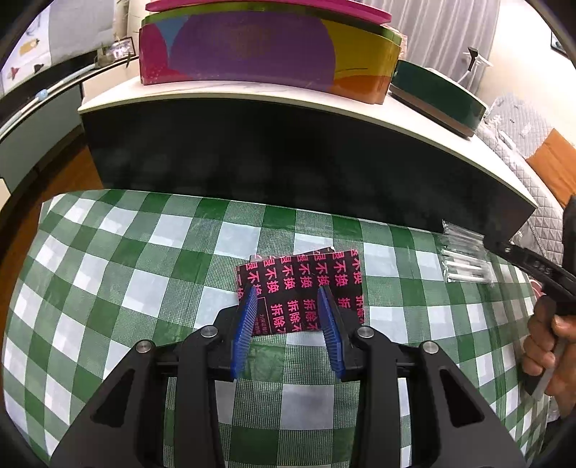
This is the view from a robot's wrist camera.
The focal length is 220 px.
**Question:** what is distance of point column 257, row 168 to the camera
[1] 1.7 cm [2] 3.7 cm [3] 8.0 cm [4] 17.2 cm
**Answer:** 4

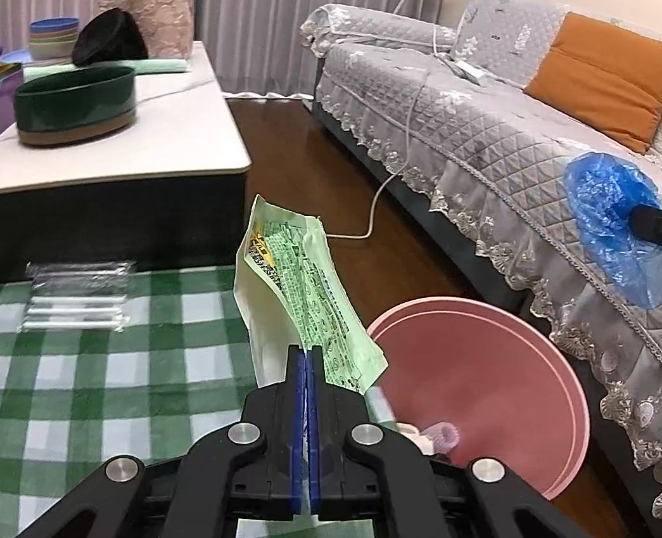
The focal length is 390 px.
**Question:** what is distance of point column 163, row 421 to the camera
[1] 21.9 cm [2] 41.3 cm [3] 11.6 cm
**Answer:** 1

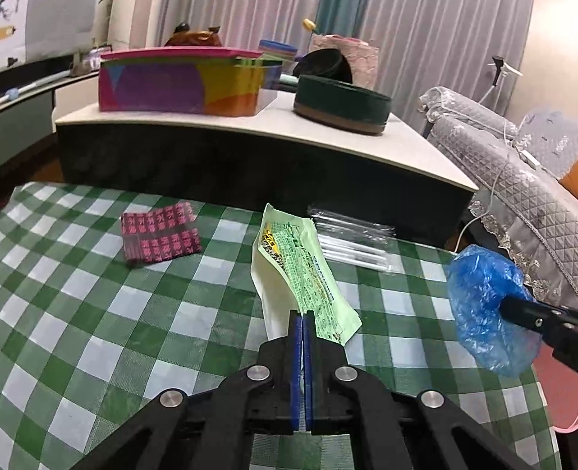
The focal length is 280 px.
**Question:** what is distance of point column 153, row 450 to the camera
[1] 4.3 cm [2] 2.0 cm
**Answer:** 1

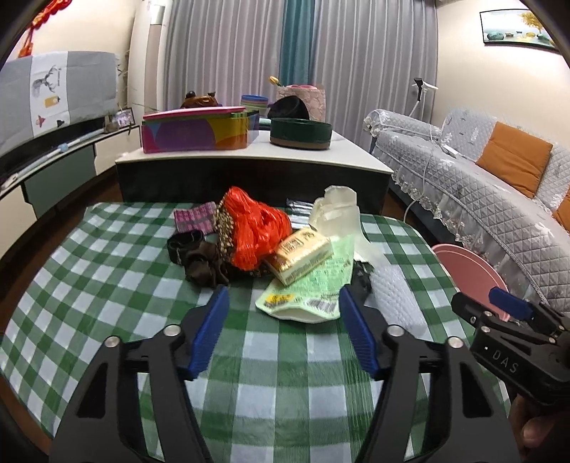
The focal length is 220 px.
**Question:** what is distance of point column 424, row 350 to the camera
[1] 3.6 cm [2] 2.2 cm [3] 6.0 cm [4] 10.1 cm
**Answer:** 3

